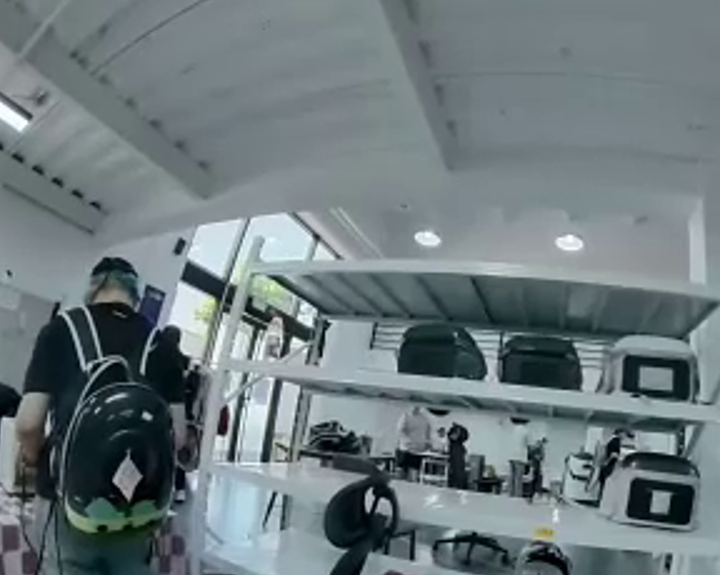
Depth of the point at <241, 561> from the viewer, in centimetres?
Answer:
About 136.0 centimetres from the camera.
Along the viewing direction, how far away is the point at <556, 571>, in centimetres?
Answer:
Approximately 126.2 centimetres.
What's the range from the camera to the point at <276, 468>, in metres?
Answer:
It's 1.585 metres away.
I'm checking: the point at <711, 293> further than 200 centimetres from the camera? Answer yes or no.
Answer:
No.
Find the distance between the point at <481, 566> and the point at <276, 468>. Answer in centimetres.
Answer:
It's about 190.3 centimetres.
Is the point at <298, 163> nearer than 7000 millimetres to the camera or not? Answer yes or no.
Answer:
Yes.
